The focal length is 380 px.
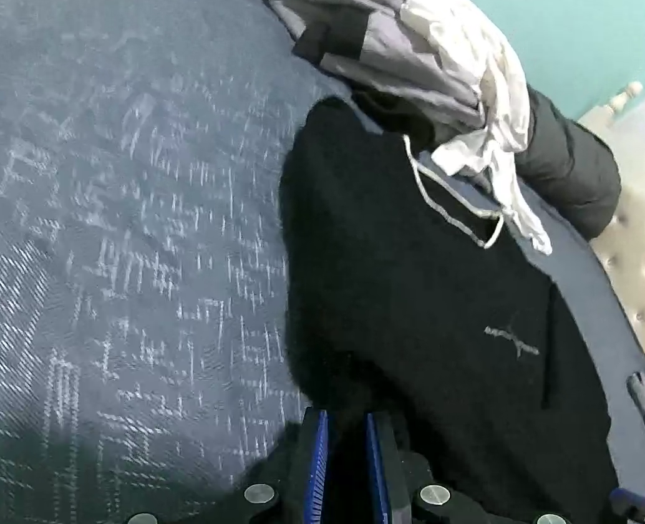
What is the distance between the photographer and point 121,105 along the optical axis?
0.169 metres

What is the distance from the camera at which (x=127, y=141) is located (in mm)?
158

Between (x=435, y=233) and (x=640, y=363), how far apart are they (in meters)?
0.831

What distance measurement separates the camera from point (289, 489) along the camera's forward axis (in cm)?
7.2

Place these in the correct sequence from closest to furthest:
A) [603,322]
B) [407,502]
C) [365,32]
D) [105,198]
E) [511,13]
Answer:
[407,502], [105,198], [365,32], [603,322], [511,13]

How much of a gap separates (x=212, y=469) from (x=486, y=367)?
184 millimetres

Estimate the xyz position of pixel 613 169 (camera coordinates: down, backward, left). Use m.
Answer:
(-0.304, -0.864, -0.832)

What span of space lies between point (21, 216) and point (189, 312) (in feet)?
0.245

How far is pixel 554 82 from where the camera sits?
1.012m

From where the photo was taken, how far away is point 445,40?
0.381 m

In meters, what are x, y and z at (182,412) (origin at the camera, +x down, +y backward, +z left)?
(0.046, -0.108, 0.045)

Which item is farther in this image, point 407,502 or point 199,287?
point 199,287

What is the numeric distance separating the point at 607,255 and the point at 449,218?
940mm

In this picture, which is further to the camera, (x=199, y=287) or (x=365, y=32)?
(x=365, y=32)

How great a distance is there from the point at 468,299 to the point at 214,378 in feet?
0.647

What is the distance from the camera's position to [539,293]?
0.392 m

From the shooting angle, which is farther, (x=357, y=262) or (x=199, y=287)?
(x=357, y=262)

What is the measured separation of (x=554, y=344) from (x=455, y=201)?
178mm

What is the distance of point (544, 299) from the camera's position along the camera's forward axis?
39.3 cm

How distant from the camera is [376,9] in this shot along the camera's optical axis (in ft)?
1.263

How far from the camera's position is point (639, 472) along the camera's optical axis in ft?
1.211

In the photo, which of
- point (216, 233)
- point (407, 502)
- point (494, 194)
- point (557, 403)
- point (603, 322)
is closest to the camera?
point (407, 502)

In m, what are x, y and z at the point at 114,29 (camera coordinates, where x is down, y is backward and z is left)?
(-0.170, -0.206, 0.147)
